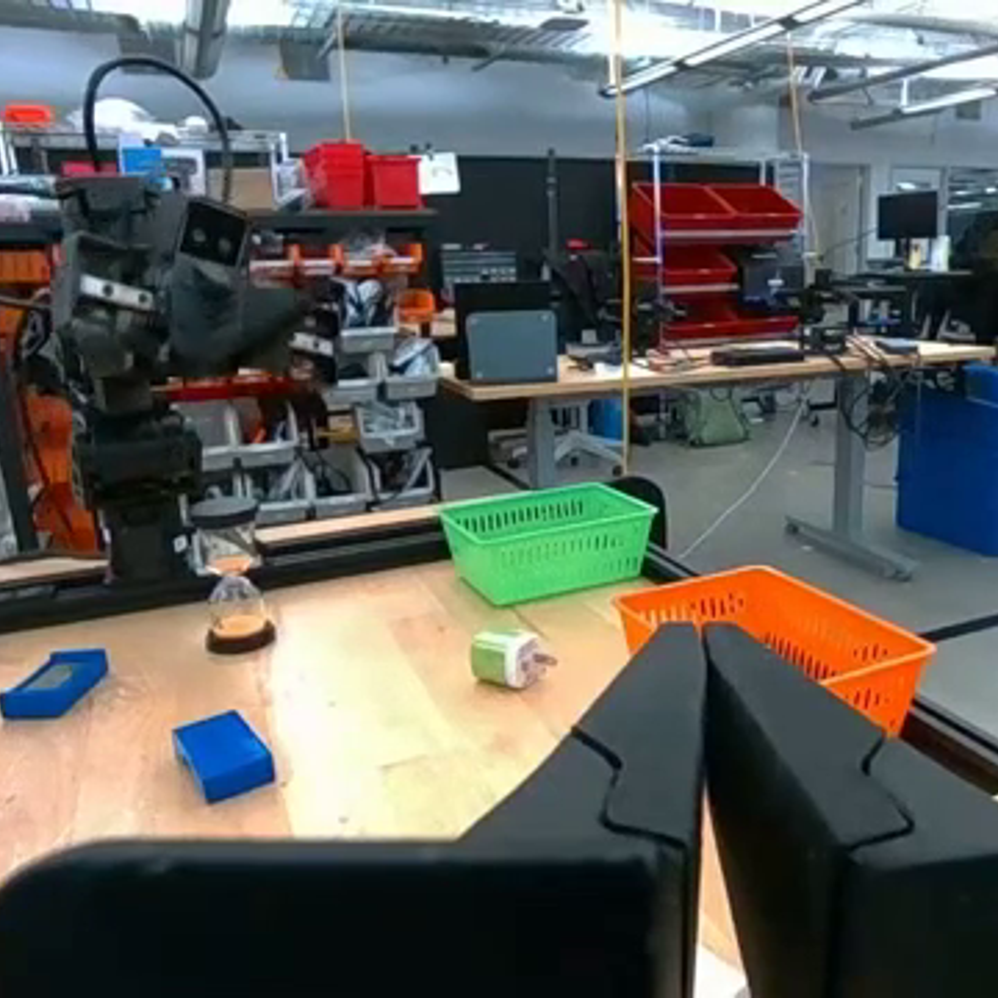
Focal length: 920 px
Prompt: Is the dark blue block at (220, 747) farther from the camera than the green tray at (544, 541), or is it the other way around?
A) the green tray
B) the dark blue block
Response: A) the green tray

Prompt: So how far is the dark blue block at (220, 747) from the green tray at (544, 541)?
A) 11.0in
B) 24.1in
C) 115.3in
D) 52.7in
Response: A) 11.0in

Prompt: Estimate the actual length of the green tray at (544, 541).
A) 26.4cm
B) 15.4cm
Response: B) 15.4cm

